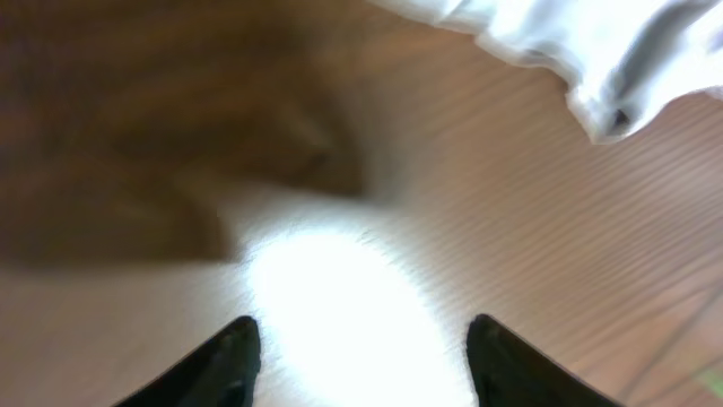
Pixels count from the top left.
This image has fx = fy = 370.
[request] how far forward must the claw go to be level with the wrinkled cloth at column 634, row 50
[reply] 0.079 metres.
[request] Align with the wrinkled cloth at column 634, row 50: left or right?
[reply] Right.
